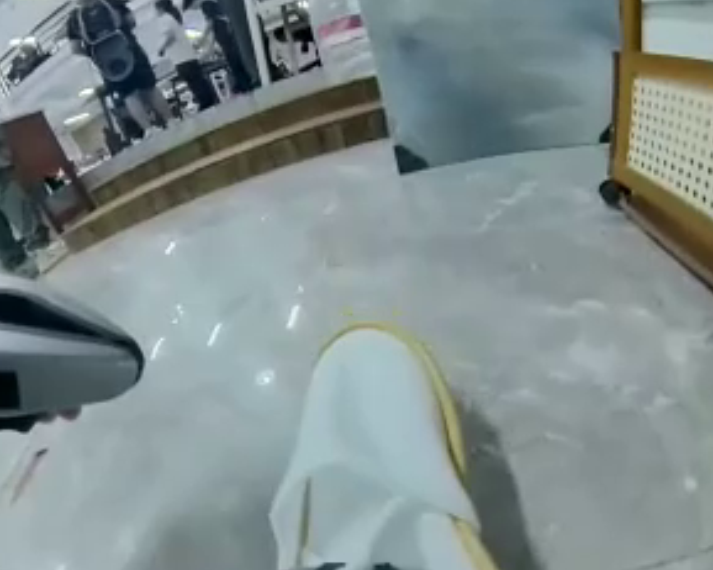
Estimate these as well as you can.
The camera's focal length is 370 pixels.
Point (x=319, y=72) lies at roughly 1816 mm from the camera.
Relative to point (x=529, y=428), point (x=484, y=329) is further back by 99 mm.
Point (x=521, y=539) has a depth from the camera of 163 mm.
Weighing point (x=393, y=213) against point (x=339, y=169) for camera distance, the nearer is point (x=393, y=213).
The camera's distance to point (x=297, y=282) comes out to 505 mm.
